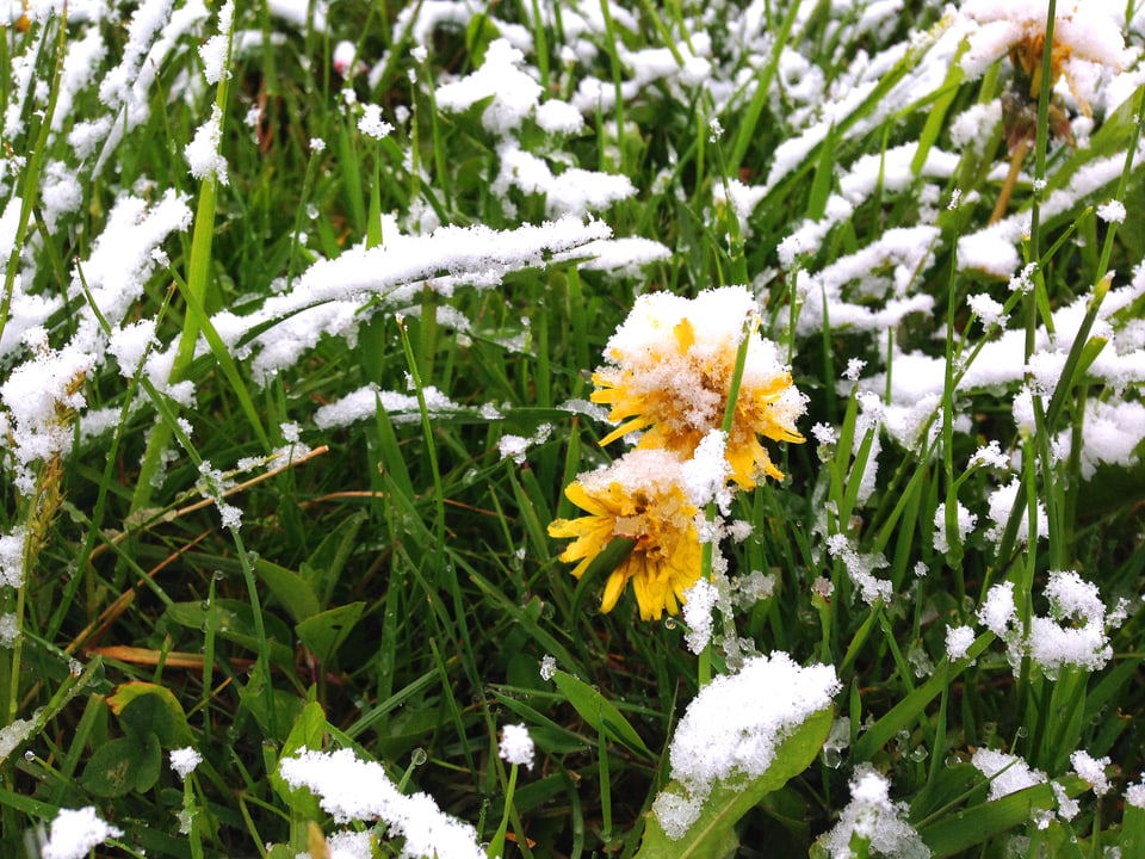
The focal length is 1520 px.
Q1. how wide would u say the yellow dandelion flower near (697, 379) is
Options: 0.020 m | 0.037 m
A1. 0.037 m

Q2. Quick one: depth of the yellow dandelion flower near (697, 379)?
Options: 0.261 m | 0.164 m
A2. 0.261 m

